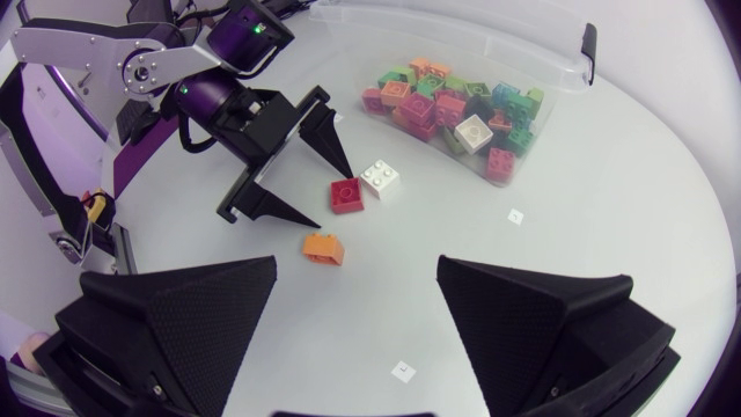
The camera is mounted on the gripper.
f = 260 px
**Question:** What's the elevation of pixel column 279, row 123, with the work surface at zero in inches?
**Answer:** 5.6 inches

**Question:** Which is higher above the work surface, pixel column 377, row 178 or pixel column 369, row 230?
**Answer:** Pixel column 377, row 178

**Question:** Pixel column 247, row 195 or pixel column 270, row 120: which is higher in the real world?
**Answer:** Pixel column 270, row 120

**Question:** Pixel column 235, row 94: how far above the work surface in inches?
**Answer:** 6.1 inches

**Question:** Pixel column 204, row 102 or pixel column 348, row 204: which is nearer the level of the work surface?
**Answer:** Pixel column 348, row 204

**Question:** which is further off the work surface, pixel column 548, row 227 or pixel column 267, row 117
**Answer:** Pixel column 267, row 117

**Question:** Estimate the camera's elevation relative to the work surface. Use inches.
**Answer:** 10.0 inches

